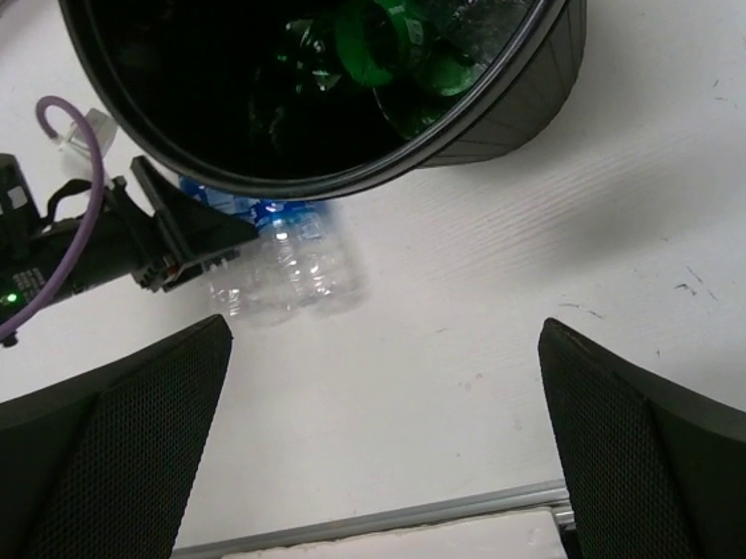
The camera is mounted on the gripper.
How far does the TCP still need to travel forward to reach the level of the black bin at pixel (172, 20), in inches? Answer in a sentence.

Looking down the gripper's axis, the fingertips are behind the black bin at pixel (172, 20) by 7.2 inches.

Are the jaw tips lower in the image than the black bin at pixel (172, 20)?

Yes.

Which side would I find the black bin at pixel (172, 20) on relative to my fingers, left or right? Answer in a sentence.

Relative to my fingers, the black bin at pixel (172, 20) is on my left.

